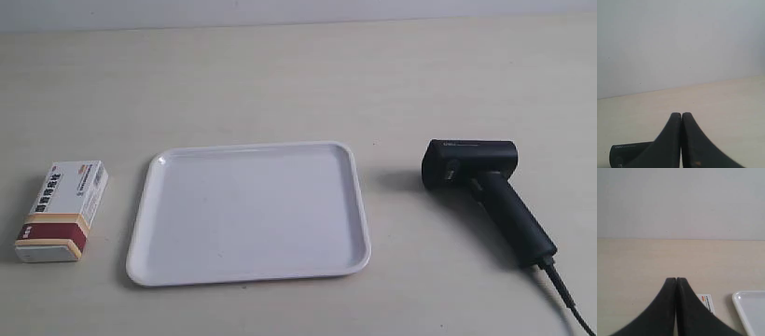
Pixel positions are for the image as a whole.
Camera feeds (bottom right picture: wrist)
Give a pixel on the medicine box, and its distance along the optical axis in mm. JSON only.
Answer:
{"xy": [707, 302], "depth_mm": 400}

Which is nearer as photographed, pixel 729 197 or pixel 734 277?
pixel 734 277

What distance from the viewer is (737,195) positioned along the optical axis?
597mm

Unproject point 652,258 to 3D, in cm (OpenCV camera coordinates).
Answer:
(-9.3, 2.1, 56.1)

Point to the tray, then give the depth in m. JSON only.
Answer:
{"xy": [739, 302], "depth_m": 0.404}

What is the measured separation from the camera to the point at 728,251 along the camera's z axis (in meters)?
0.62

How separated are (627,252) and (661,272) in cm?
16.9

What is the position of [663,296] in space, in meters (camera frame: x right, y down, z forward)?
(-0.009, 0.023, 0.090)

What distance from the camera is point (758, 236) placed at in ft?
2.28

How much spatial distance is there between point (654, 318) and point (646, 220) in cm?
59.0

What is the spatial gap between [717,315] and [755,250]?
351 mm

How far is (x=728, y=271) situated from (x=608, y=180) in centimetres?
47.2

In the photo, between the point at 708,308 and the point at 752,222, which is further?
the point at 752,222

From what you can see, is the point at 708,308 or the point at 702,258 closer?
the point at 708,308

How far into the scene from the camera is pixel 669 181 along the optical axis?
0.56 m

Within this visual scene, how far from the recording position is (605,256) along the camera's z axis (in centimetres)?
56.3

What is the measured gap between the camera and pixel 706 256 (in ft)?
1.91

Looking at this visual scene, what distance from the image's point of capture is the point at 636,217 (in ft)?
2.04

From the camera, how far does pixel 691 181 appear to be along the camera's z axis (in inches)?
22.13
